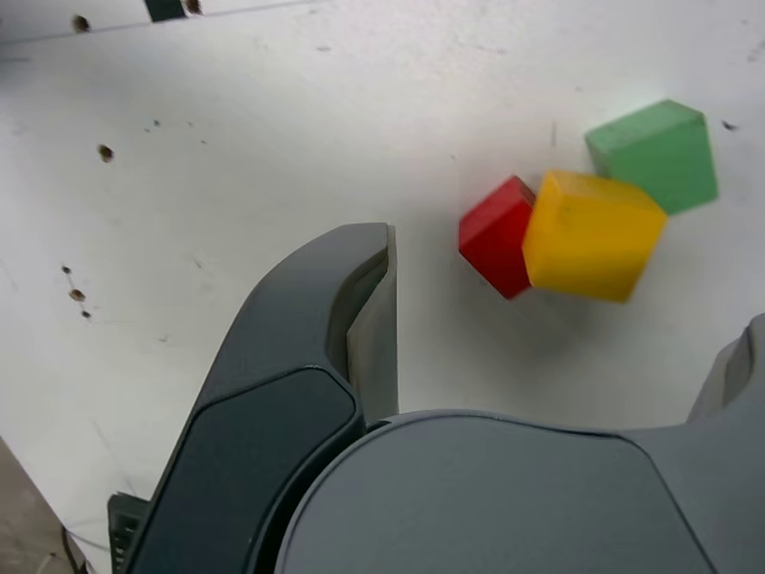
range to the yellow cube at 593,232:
18.4 centimeters.
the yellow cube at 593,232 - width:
5.0 centimeters.
